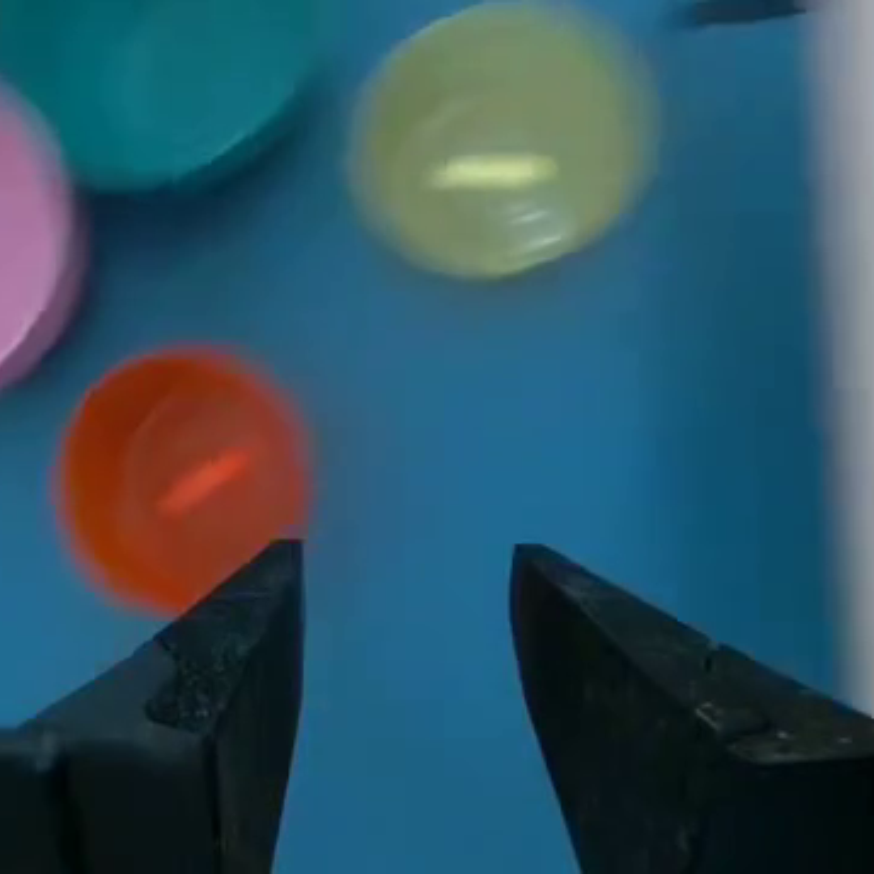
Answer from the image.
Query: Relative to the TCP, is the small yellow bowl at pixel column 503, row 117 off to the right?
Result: yes
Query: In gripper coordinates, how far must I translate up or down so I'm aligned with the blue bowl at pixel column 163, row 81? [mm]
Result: The up/down move of the end effector in its own frame that lines it up with the blue bowl at pixel column 163, row 81 is 88mm up.
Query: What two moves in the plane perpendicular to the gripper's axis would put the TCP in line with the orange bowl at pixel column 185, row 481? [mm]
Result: It's 85mm to the left and 107mm down in the gripper's frame.
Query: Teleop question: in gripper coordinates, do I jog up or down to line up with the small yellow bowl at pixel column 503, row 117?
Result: Shift up.
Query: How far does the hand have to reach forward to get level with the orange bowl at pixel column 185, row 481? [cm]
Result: About 27.6cm.
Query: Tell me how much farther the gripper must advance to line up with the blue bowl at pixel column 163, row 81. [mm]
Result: The blue bowl at pixel column 163, row 81: 365mm.
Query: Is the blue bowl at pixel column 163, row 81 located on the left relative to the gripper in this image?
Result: yes
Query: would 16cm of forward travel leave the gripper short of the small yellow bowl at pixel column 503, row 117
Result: yes
